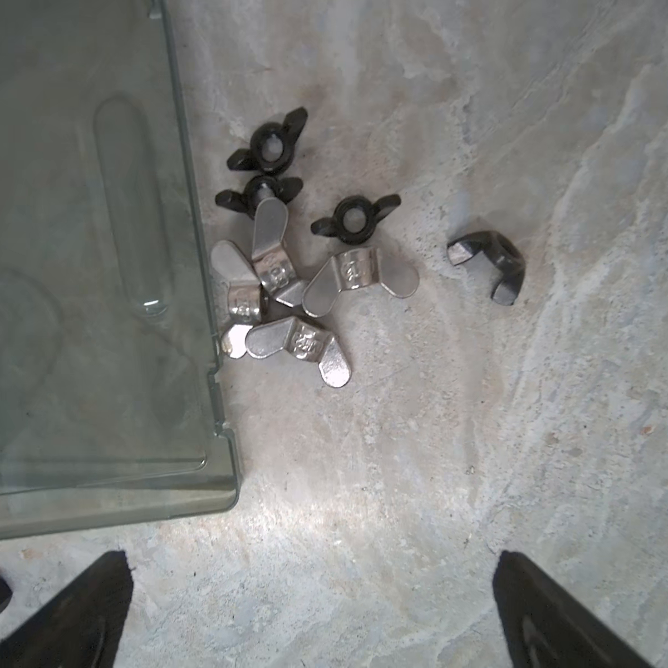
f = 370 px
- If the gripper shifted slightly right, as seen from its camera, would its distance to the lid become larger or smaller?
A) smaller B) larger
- B
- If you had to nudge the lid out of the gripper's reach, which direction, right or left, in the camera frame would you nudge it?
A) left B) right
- A
